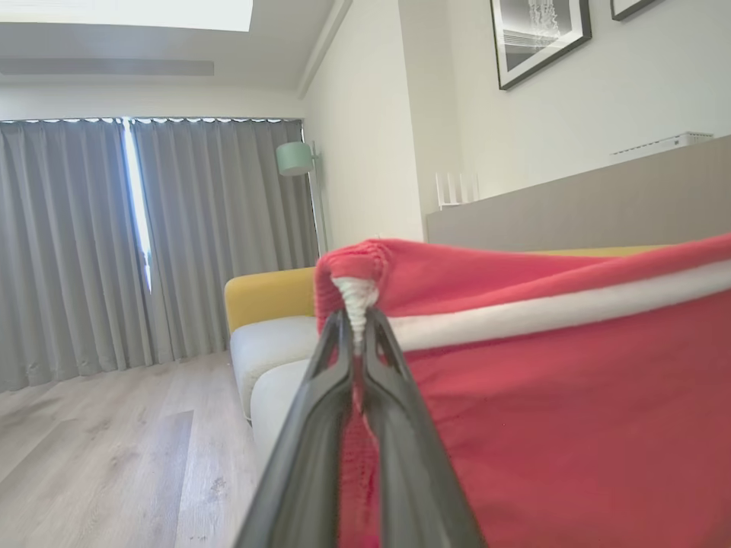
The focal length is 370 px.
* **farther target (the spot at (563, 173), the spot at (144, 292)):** the spot at (144, 292)
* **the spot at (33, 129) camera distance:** 272 cm
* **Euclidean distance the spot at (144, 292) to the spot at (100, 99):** 156 cm
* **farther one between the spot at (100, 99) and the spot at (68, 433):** the spot at (100, 99)
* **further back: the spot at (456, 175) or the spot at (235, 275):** the spot at (235, 275)
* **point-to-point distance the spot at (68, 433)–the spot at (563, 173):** 253 cm
